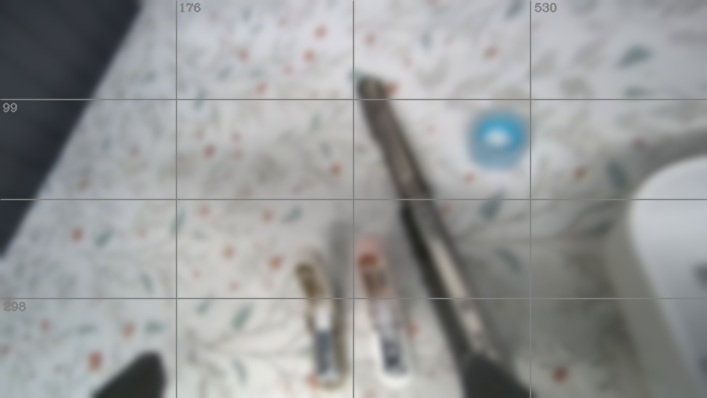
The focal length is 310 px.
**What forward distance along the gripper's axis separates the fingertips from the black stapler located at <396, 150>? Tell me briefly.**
Around 214 mm forward.

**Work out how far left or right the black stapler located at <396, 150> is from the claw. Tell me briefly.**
80 mm to the right or so.

